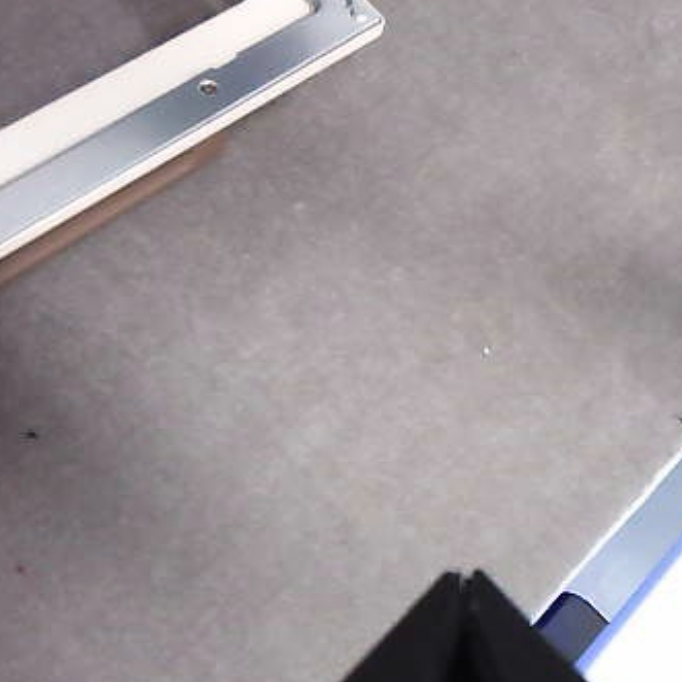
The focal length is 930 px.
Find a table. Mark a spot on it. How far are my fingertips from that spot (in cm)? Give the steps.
Where the fingertips would meet: at (462, 602), depth ≈ 13.3 cm
Table: at (303, 392), depth ≈ 37.7 cm
Forward = object depth − fingertip depth = 37.7 − 13.3 = 24.4 cm
Right of the fingertips ≈ -6.4 cm
Down from the fingertips ≈ -3.5 cm
Distance = √(forward² + right² + down²) = √(24.4² + (-6.4)² + (-3.5)²) = 25.5 cm
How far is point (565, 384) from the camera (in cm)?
41.3
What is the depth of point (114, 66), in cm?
40.2
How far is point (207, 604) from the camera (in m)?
0.340
